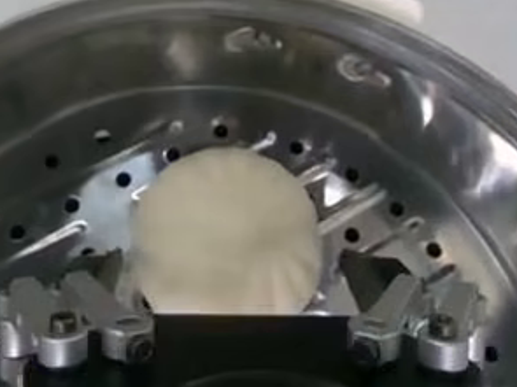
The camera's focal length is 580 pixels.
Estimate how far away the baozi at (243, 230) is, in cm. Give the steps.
Physical span ≈ 7.1 cm
Edge pixels: (132, 230), (319, 230)
Span in the image = 319 − 132 = 187 px
Distance from the camera = focal length × physical span ÷ span in the image = 580 × 7.1 ÷ 187 = 22.0 cm
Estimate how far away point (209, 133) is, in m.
0.264
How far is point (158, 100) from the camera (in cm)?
26.4
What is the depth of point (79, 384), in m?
0.140
